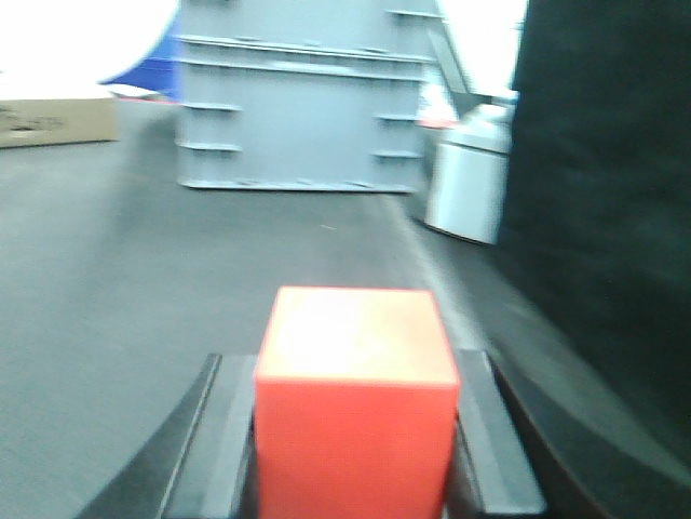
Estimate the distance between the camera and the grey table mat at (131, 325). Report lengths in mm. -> 532 mm
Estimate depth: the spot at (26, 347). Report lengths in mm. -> 486 mm
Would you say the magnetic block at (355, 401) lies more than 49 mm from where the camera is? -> yes
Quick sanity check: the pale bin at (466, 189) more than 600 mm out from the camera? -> yes
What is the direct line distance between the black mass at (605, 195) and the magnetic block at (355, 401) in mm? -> 469 mm
